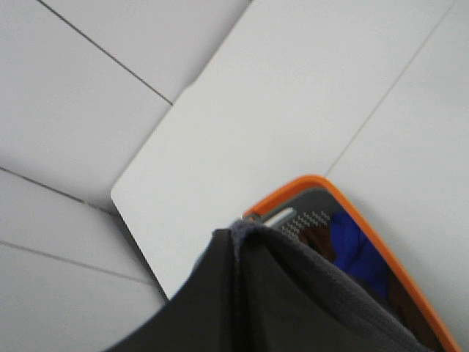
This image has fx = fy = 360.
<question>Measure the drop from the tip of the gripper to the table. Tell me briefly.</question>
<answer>The tips are 502 millimeters up.</answer>
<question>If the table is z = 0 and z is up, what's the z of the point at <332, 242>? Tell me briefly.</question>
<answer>It's 76 millimeters up.</answer>
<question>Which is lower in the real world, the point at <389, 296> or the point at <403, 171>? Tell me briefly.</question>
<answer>It's the point at <403, 171>.</answer>
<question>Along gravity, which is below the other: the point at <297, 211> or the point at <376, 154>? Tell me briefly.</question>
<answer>It's the point at <376, 154>.</answer>
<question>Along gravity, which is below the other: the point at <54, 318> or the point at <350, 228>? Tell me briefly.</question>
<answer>The point at <350, 228> is lower.</answer>
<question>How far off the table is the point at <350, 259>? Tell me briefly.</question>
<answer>It's 80 millimeters up.</answer>
